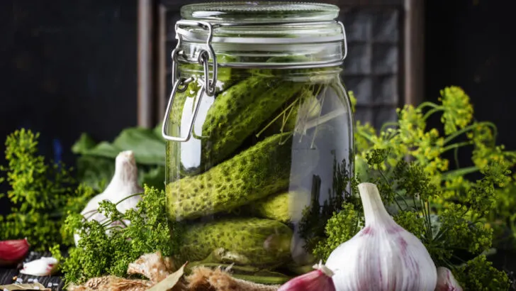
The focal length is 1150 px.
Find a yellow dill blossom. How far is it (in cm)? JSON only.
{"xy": [455, 108], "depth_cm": 79.9}
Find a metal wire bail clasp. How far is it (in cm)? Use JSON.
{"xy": [184, 82], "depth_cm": 62.5}
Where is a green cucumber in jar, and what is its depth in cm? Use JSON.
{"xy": [234, 181], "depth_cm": 60.3}
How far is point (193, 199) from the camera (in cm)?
61.4
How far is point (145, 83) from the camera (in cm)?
110.9
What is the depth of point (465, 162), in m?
1.139
